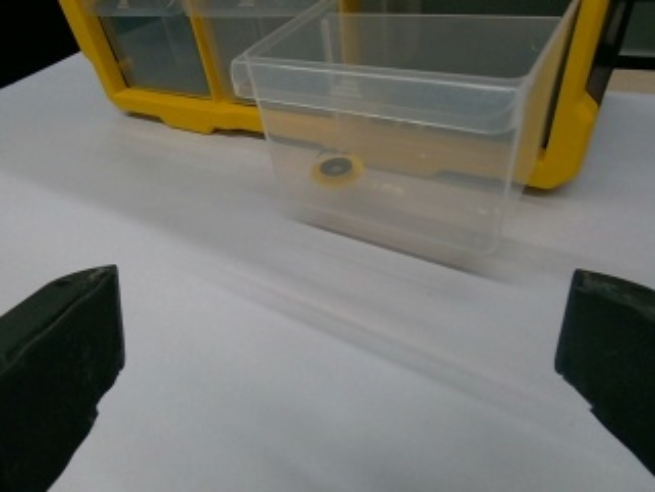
Operator: Need to know the nearer one: the point at (x=565, y=277) or the point at (x=1, y=158).
Robot: point at (x=565, y=277)
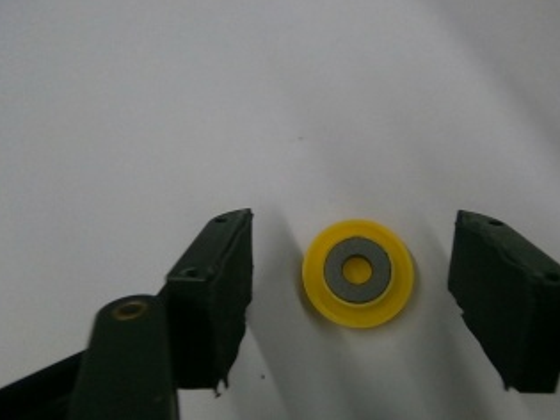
Operator: Need to know the nearer one: the point at (x=365, y=292) or the point at (x=550, y=294).
Robot: point at (x=550, y=294)
